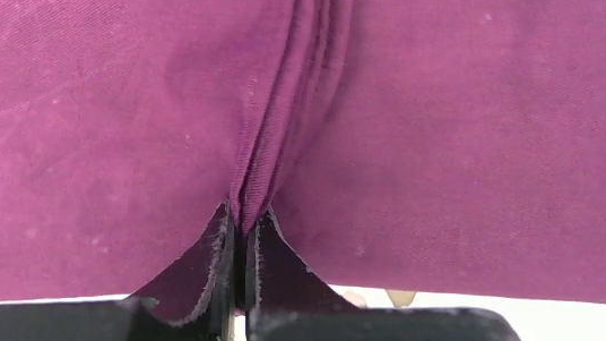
> whats the distance to the wrap near (86,62) from the gripper fingers
A. 7.2 centimeters
B. 4.9 centimeters
C. 2.2 centimeters
D. 3.3 centimeters
A
